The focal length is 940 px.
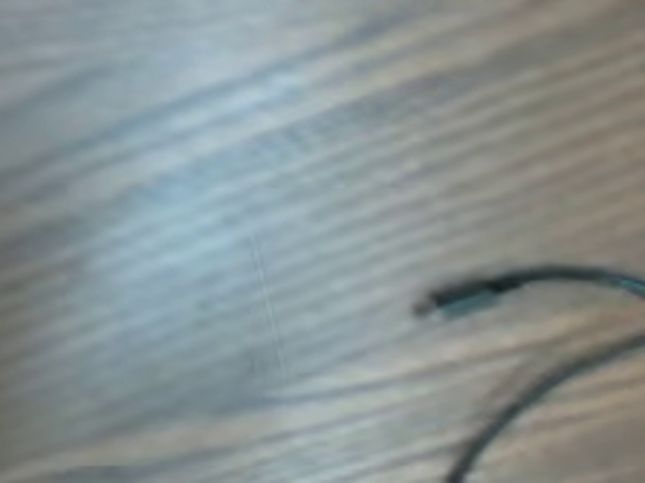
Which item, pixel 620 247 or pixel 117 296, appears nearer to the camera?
pixel 117 296

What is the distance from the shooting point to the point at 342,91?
1.124 feet

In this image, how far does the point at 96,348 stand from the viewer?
0.32m

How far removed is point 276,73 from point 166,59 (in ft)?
0.12

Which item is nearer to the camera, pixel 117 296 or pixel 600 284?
pixel 117 296

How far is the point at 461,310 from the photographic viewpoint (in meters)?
0.35

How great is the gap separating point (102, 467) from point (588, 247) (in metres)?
0.20

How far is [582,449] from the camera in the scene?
36.0 cm

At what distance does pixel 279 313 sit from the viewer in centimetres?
33.5

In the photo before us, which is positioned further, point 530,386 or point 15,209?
point 530,386

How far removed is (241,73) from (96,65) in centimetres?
4.7

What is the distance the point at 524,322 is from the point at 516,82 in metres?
0.09

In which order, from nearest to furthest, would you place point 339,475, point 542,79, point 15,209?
point 15,209 < point 339,475 < point 542,79

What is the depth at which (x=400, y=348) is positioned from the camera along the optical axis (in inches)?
13.56

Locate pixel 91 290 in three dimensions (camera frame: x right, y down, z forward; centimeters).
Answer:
(-7.5, 1.7, 32.1)

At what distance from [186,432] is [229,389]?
0.02 m

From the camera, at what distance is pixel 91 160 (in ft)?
1.06

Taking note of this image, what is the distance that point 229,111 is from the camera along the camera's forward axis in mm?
333

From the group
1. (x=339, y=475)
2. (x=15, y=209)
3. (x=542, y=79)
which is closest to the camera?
(x=15, y=209)

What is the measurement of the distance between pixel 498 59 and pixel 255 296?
0.418 feet

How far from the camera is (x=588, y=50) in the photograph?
0.37 metres

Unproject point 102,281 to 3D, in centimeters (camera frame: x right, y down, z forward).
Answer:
(-7.1, 1.4, 32.2)

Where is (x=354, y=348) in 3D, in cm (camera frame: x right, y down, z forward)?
(1.2, 3.9, 34.0)
